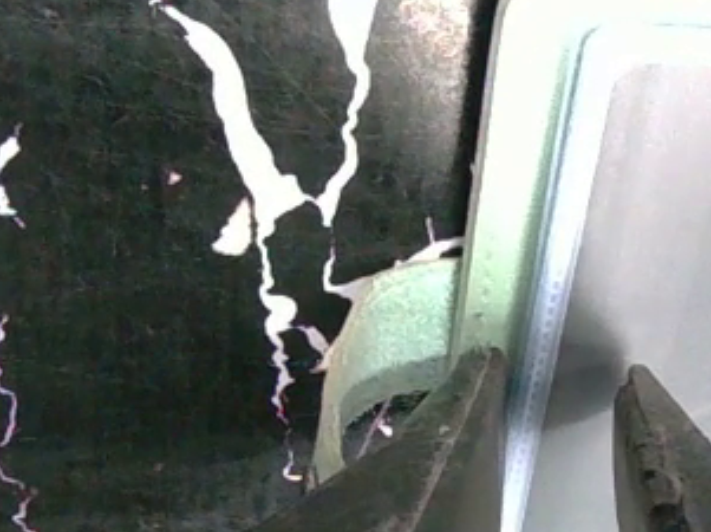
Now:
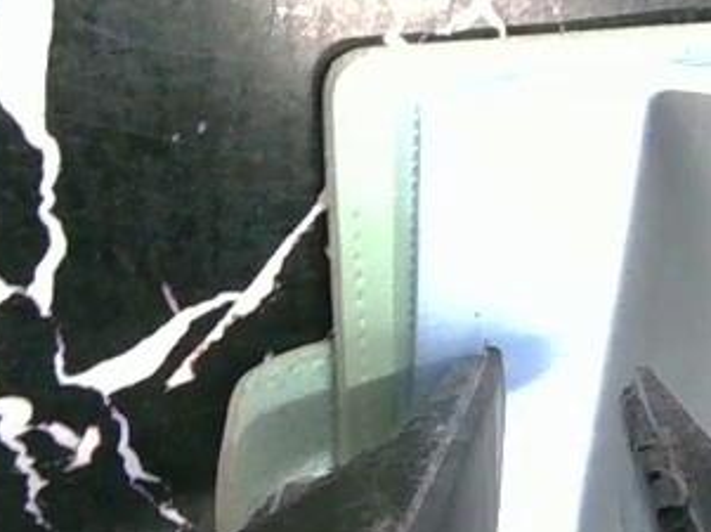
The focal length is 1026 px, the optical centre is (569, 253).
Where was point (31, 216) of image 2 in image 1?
[335, 133]
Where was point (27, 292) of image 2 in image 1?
[317, 201]
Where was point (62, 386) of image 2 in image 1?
[325, 293]
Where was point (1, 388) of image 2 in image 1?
[276, 286]
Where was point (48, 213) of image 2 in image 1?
[349, 133]
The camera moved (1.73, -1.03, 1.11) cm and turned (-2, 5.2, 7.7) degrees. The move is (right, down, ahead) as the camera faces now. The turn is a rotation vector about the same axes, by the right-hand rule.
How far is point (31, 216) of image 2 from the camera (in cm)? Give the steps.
Same point in image 1: (335, 133)
Lens distortion: small
Without the rotation = (335, 133) rotated by (2, -5.2, -7.7) degrees = (217, 133)
Parallax in x = 217 - 31 = 186 px
Pixels from centre = 217 - 569 = -352 px
Depth = (focal length × move right - pixels from centre × move ahead) / parallax = (1026 × 1.73 - (-352) × 1.11) / 186 = (1774.98 - (-390.72)) / 186 = 2165.7 / 186 = 11.6 cm
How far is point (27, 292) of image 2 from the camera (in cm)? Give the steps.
Same point in image 1: (317, 201)
Lens distortion: small
Without the rotation = (317, 201) rotated by (2, -5.2, -7.7) degrees = (208, 205)
Parallax in x = 208 - 27 = 181 px
Pixels from centre = 208 - 569 = -361 px
Depth = (focal length × move right - pixels from centre × move ahead) / parallax = (1026 × 1.73 - (-361) × 1.11) / 181 = (1774.98 - (-400.71)) / 181 = 2175.69 / 181 = 12.0 cm
